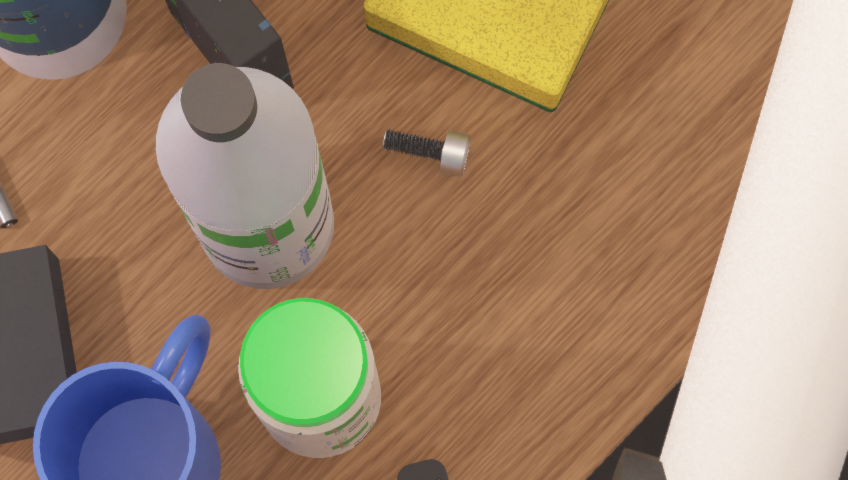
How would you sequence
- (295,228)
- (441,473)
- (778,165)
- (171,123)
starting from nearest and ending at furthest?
(778,165) → (171,123) → (295,228) → (441,473)

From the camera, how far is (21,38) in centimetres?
95.7

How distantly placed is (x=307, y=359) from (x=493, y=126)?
0.205m

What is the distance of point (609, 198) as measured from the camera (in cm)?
100.4

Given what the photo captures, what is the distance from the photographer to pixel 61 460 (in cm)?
92.9

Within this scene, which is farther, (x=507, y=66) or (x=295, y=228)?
(x=507, y=66)

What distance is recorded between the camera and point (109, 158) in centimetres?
101.2

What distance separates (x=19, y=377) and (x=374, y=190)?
0.203m

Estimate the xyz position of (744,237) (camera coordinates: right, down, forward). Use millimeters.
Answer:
(94, -1, 569)

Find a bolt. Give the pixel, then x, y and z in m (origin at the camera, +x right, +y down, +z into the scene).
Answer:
(432, 149), at (0.004, -0.046, 0.994)

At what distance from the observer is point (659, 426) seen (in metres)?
1.757

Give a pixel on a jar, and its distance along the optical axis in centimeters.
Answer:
(310,377), 86.5 centimeters

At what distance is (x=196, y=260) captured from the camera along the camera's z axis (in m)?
0.999

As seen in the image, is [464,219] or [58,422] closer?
[58,422]

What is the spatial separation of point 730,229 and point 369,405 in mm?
360

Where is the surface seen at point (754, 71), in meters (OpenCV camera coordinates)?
(0.173, -0.088, 1.018)

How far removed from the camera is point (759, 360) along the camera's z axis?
1.844 feet

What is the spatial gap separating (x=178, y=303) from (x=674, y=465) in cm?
46.2

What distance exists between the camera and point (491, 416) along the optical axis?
3.214 feet
